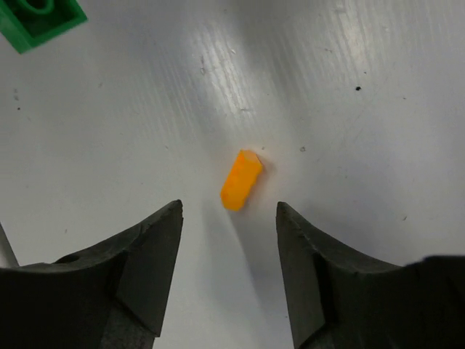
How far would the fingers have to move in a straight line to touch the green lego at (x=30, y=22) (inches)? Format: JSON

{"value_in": 4.3}

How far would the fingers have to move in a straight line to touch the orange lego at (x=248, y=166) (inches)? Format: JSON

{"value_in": 1.1}

